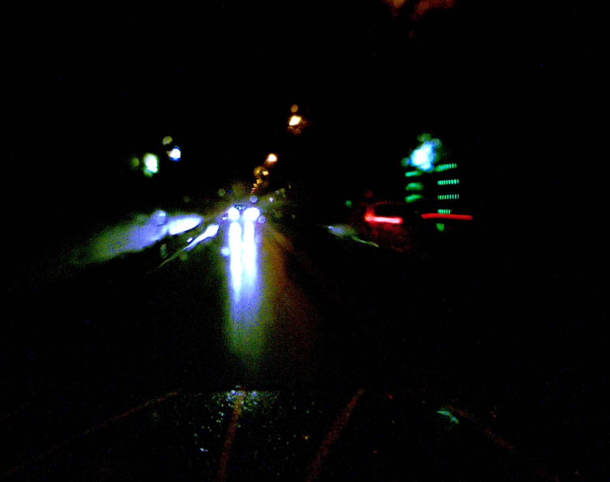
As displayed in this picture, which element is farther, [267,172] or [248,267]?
[267,172]

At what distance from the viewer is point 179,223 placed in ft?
57.5

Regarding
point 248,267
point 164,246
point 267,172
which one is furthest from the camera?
point 267,172

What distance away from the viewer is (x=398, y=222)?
6744 mm

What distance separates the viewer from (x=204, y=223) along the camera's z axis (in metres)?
28.3

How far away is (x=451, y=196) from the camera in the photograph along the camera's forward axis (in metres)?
12.7

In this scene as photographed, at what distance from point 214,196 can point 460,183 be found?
103 feet

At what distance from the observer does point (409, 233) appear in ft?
20.1

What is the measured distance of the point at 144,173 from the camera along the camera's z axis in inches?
462

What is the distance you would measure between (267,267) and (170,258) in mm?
3081

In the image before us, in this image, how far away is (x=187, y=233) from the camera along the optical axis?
18.4 m

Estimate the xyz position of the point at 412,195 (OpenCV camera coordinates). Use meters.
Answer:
(4.34, -1.87, 15.34)

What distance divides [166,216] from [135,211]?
441 centimetres

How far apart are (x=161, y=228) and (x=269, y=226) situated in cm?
1272

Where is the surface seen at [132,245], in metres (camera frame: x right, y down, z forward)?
(-5.29, 0.19, 10.32)

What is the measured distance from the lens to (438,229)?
595 cm

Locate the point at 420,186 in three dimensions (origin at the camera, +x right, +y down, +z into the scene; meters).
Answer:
(4.41, -2.13, 14.56)

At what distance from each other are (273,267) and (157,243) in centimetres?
609

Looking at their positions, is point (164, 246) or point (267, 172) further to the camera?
point (267, 172)

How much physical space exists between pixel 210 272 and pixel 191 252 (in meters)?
3.97

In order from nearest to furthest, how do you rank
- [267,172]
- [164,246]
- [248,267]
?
[248,267]
[164,246]
[267,172]

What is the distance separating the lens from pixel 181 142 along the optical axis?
51.0ft
